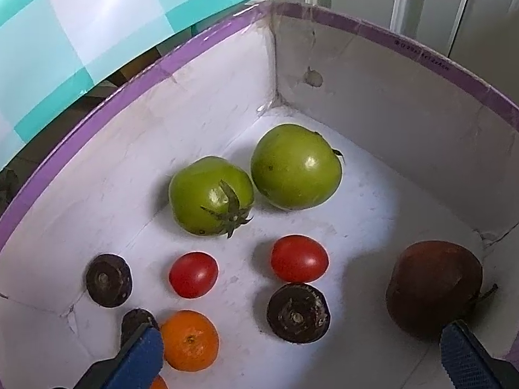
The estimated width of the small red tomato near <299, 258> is 3.7 cm.
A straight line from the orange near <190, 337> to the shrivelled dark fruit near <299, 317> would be 6.8 cm long.
